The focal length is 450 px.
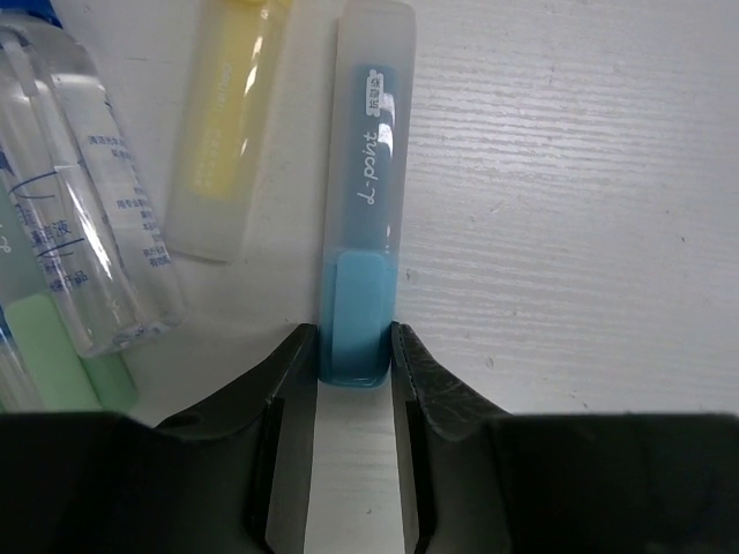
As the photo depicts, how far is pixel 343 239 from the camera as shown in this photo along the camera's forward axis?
0.454 ft

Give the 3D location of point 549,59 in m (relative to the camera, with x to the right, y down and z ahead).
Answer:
(0.057, -0.073, 0.146)

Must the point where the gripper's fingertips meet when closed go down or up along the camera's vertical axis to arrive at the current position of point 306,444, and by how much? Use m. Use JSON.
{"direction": "down", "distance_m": 0.024}

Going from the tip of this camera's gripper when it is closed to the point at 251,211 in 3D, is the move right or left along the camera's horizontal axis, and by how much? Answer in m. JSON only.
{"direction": "left", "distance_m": 0.034}

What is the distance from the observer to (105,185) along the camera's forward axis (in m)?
0.12

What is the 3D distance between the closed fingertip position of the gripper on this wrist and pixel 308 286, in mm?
22

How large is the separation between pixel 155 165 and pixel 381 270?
8.0 cm

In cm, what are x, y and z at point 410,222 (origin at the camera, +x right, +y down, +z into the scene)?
(1.3, -2.0, 15.0)

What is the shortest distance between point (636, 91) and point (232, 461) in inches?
6.47

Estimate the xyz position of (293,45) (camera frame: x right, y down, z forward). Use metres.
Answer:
(-0.025, -0.075, 0.141)

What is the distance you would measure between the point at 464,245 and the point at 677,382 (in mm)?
94

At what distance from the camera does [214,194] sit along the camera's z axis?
13.6 centimetres

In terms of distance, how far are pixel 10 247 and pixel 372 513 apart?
0.473ft

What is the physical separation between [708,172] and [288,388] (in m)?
0.16

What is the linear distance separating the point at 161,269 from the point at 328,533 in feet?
0.36

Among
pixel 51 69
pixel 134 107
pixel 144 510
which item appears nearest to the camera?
pixel 144 510

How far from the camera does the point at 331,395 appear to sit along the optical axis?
156 millimetres

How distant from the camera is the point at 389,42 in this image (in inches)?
5.41

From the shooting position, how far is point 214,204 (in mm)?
138

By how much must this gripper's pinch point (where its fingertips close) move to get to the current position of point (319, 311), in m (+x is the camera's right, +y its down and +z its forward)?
(-0.012, -0.007, 0.003)

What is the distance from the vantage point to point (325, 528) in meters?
0.16

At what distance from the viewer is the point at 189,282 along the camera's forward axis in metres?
0.15

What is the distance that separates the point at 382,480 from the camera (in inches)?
6.36

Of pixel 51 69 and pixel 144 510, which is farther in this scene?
pixel 51 69

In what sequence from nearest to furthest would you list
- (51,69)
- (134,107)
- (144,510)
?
(144,510) < (51,69) < (134,107)

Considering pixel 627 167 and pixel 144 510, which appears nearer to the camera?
pixel 144 510

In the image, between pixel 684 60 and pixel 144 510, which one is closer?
pixel 144 510
